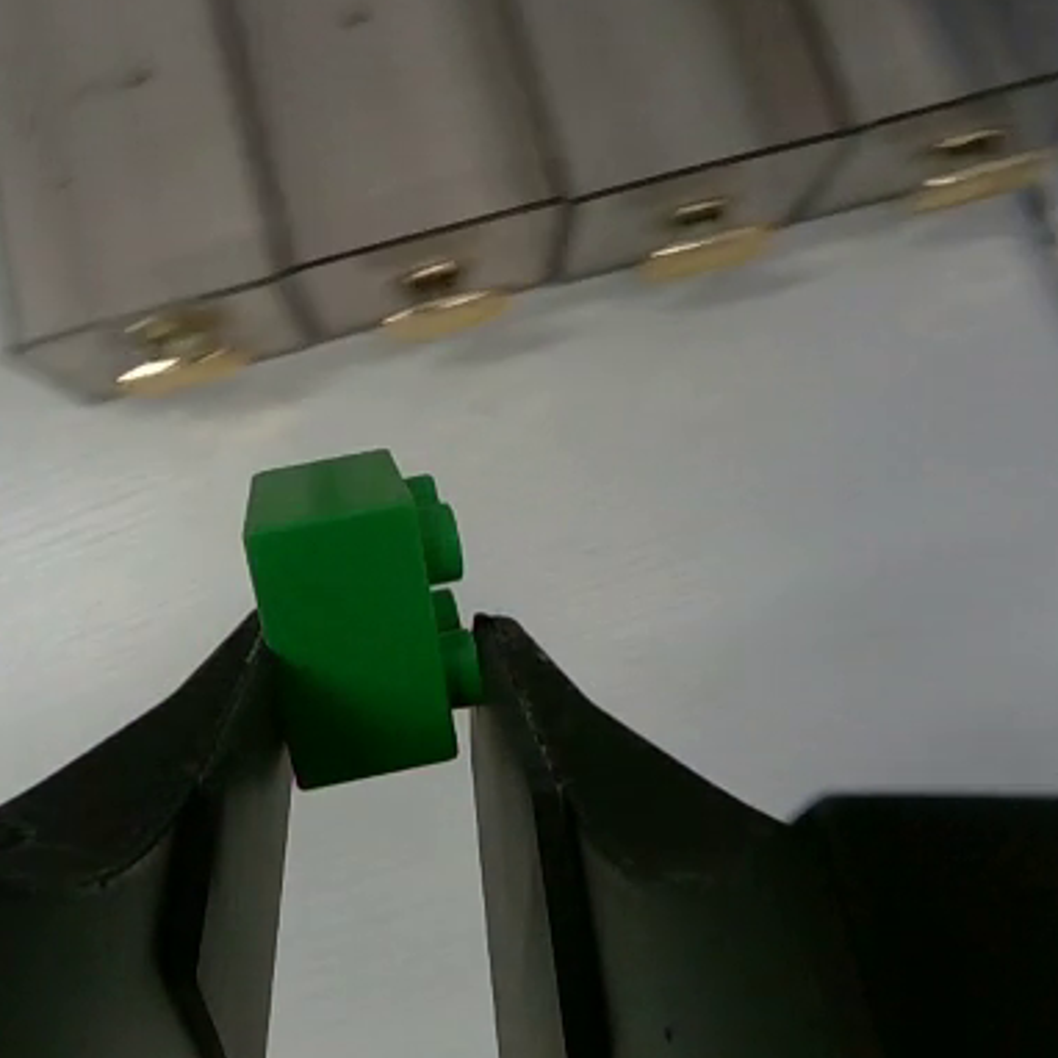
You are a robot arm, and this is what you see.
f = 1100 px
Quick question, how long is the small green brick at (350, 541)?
About 4 centimetres, I think.

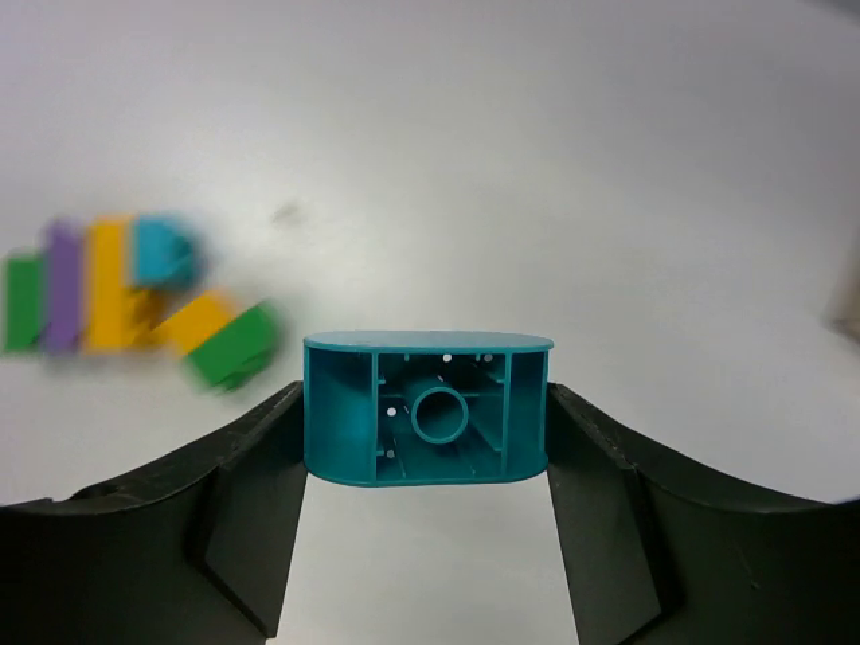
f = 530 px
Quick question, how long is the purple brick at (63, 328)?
About 6 centimetres, I think.

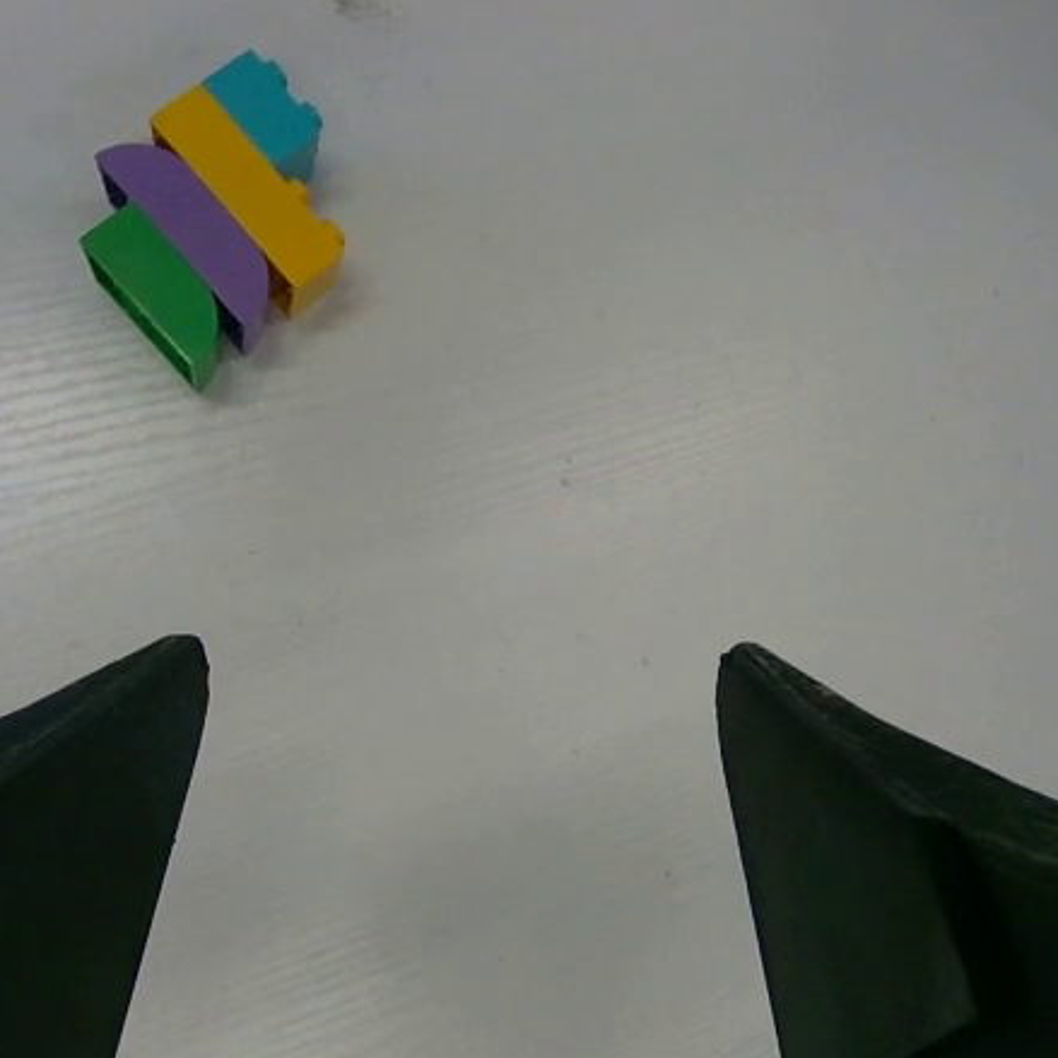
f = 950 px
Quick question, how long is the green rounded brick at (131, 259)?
About 5 centimetres, I think.

